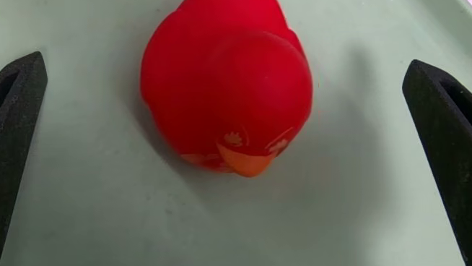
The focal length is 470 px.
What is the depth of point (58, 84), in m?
0.128
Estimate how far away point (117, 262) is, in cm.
12.0
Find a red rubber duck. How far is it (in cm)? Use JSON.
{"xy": [226, 74], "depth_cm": 9.9}
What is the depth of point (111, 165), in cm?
12.6
